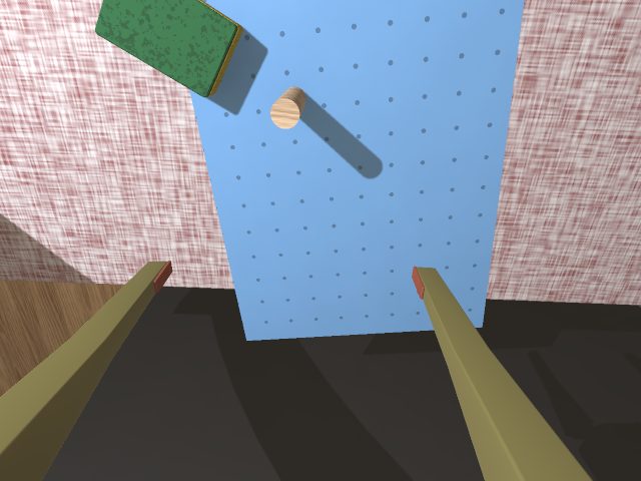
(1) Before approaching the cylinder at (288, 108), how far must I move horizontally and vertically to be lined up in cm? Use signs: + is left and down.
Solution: (1.1, -3.8)
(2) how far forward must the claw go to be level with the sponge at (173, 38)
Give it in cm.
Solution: 18.4
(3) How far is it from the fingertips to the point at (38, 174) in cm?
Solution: 32.6
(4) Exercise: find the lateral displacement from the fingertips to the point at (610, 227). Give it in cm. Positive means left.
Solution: -28.0
